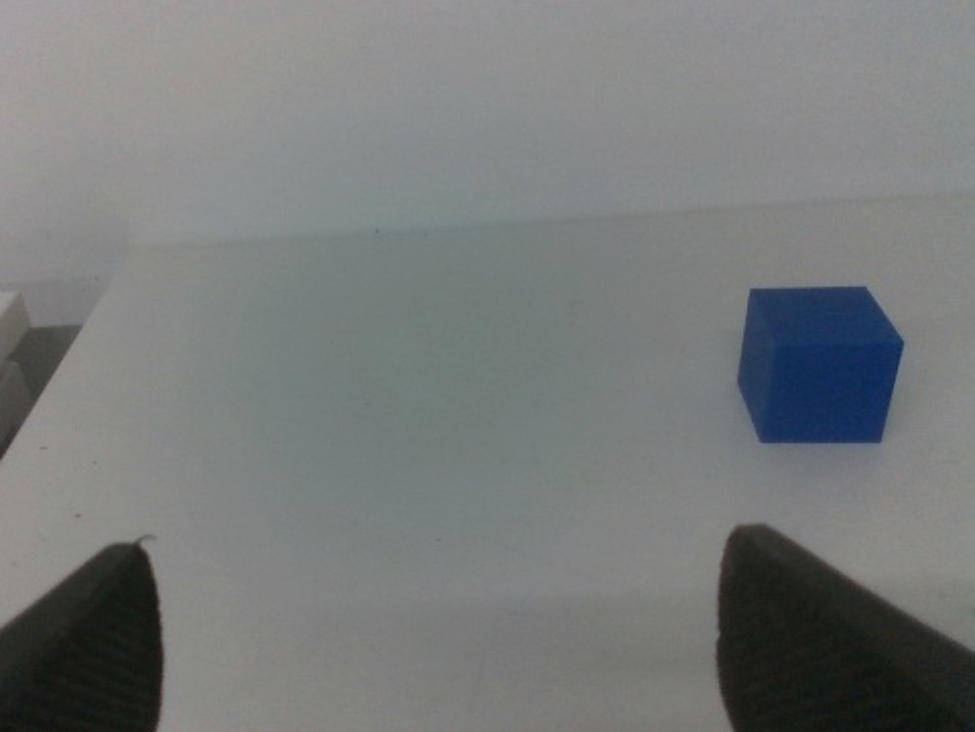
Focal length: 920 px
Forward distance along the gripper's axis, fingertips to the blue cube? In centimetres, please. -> 26
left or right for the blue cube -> right
